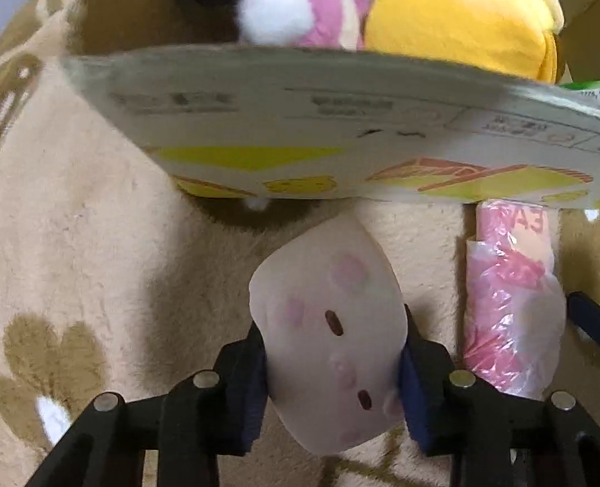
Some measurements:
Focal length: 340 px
### Now find how far the white roll-shaped plush at pixel x=332, y=335 is from the cardboard box at pixel x=394, y=129.
About 2.3 inches

### Is the distance from the camera to the cardboard box at pixel x=394, y=129 smaller than the distance from the camera to the white roll-shaped plush at pixel x=332, y=335? (Y/N)
Y

### Assess if the beige patterned rug at pixel x=58, y=252 is at a larger distance from the camera than the yellow plush at pixel x=461, y=17. (Y/N)
Y

### Range to point x=531, y=114?
About 2.2 inches

### distance from camera to point x=557, y=359?
About 5.1 inches

### How far away from the viewer does point x=386, y=138 sit?
About 3.1 inches

### how much farther is point x=159, y=341 compared to point x=287, y=6
About 3.0 inches

### How far from the camera would you say point x=263, y=475 is?
About 5.4 inches

